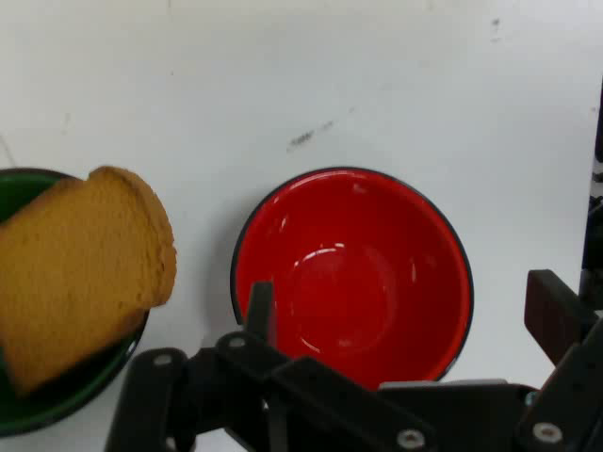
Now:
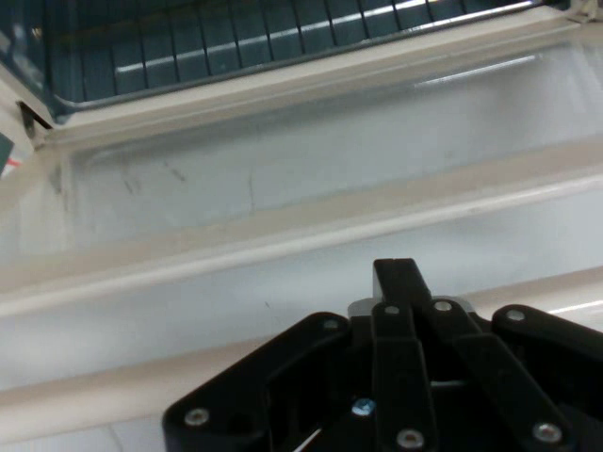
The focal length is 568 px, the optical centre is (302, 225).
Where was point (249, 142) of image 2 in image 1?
out of view
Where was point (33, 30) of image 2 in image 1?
out of view
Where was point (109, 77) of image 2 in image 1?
out of view
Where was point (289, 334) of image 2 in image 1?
on the gripper
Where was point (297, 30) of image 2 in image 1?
out of view
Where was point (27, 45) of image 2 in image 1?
out of view
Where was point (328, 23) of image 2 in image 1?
out of view
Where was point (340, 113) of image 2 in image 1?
out of view
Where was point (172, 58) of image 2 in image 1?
out of view
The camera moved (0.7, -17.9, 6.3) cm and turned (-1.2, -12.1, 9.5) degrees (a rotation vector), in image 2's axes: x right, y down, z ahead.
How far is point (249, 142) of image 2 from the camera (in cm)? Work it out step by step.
Match in image 1: out of view, so can't triangulate
Depth by eye ~ 47.2 cm
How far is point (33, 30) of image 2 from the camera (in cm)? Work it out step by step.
Match in image 1: out of view, so can't triangulate
Depth by eye ~ 42.3 cm
